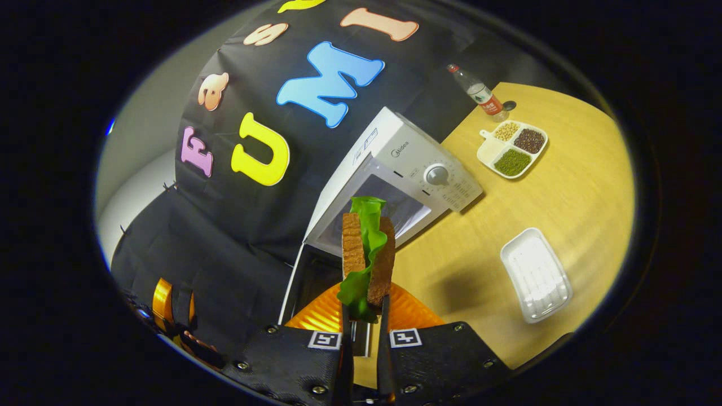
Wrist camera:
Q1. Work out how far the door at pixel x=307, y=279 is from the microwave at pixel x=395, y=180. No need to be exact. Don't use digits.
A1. Thirteen inches.

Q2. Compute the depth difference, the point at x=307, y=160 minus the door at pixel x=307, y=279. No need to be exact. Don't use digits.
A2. Ten inches.

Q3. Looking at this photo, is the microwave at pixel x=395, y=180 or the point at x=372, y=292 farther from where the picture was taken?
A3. The microwave at pixel x=395, y=180.

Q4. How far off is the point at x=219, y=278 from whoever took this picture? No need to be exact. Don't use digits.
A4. Thirty-one inches.

